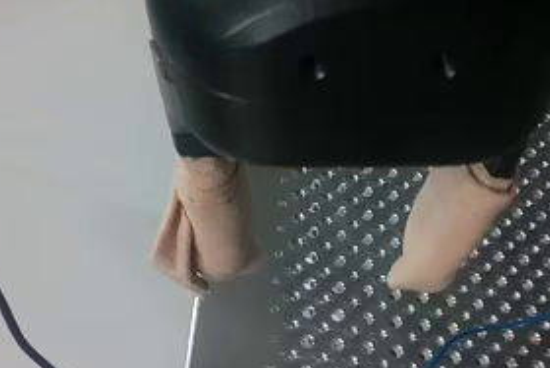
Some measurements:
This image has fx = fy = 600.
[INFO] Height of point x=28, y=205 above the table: 0.0 cm
